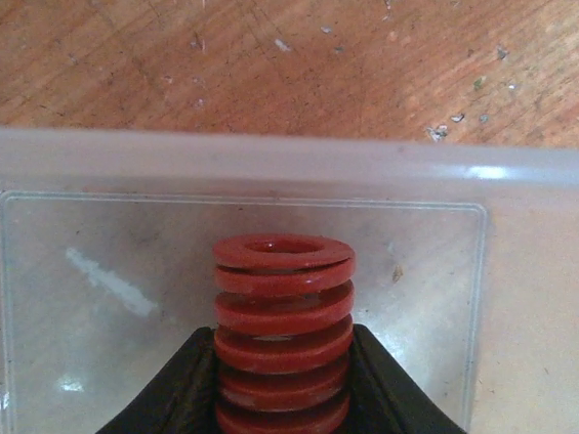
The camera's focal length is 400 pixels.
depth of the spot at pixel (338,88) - 9.9 centimetres
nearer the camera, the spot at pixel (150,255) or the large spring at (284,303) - the large spring at (284,303)
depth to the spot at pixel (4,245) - 9.5 centimetres
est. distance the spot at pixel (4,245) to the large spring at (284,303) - 7.2 centimetres
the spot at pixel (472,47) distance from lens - 10.2 centimetres
